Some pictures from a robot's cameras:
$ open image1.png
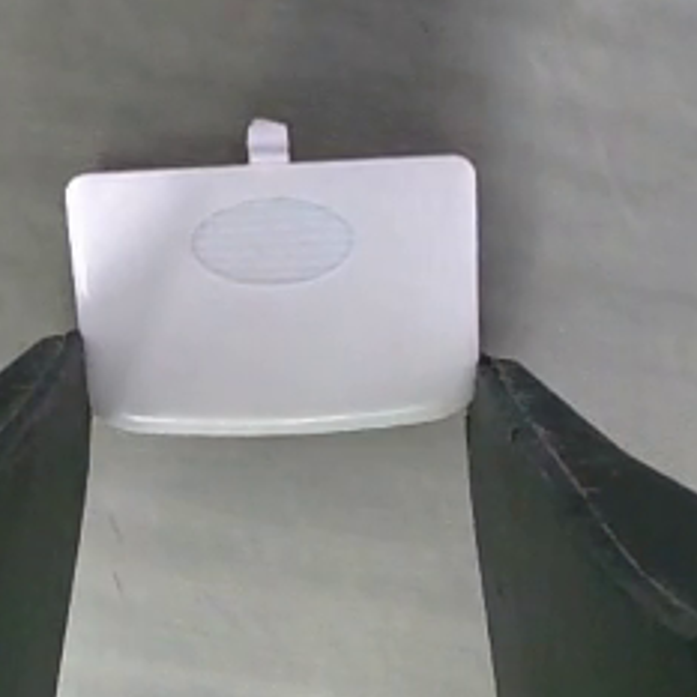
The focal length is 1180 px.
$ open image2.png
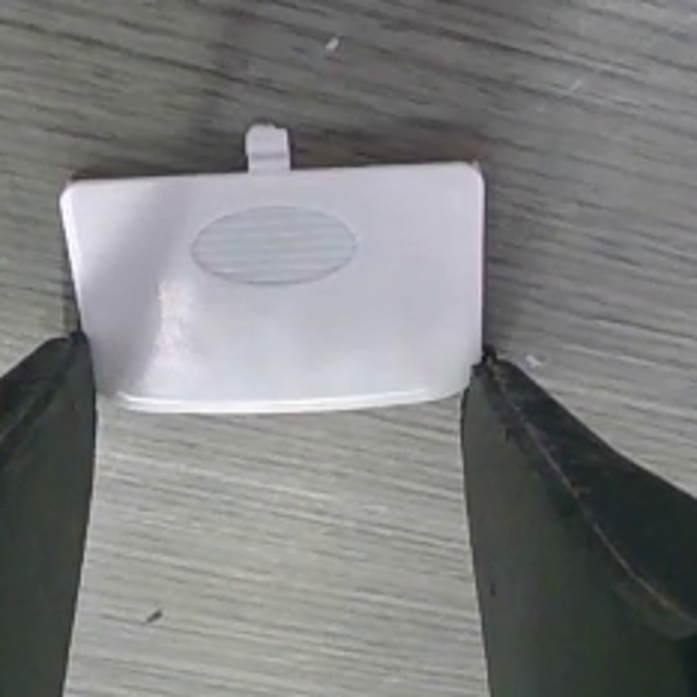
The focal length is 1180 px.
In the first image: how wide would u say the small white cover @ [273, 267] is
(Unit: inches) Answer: 1.9 in
